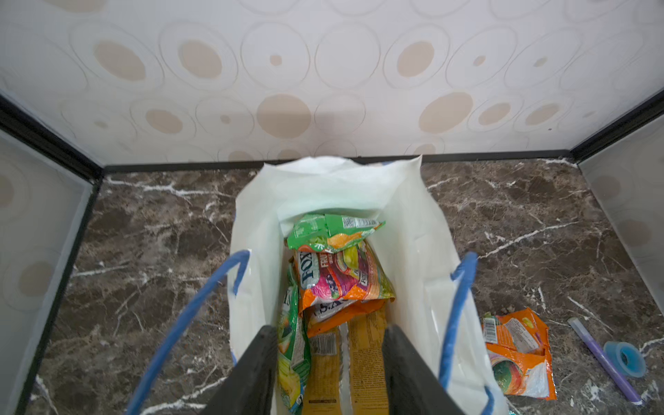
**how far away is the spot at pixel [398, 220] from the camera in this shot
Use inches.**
10.7in

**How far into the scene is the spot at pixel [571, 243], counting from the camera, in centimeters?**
49.4cm

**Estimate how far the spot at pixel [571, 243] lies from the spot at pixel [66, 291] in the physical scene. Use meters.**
0.978m

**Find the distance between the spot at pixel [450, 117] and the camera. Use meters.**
0.496m

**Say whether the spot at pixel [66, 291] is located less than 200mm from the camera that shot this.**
no

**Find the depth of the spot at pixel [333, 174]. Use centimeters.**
24.3cm

